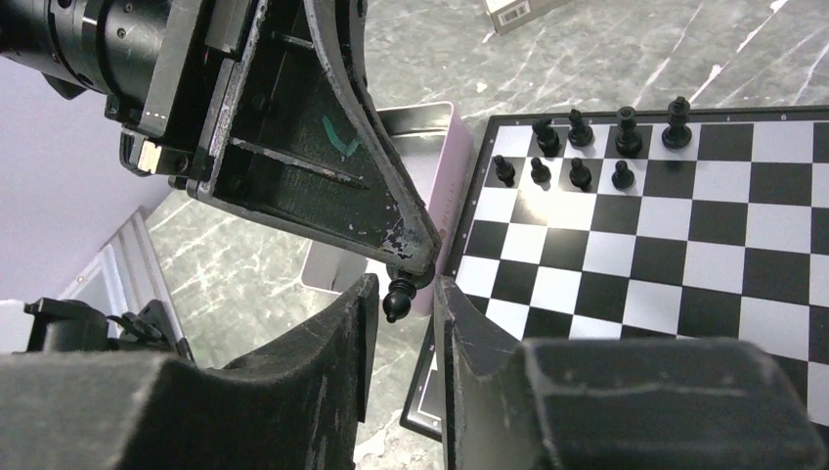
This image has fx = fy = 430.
Which side of the fingers is the board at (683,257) on, and how far over?
(A) right by 18cm
(B) left by 18cm
(A)
Does the box at (427,131) lie on the left-hand or right-hand side of the gripper?
(A) right
(B) left
(A)
How far does the arm still need to advance before the fingertips are even with the board?
(A) 2cm
(B) 4cm
(C) 1cm
(D) 9cm
(D)
Could you estimate how far the box at (427,131) is from the camera?
(A) 45cm
(B) 26cm
(A)
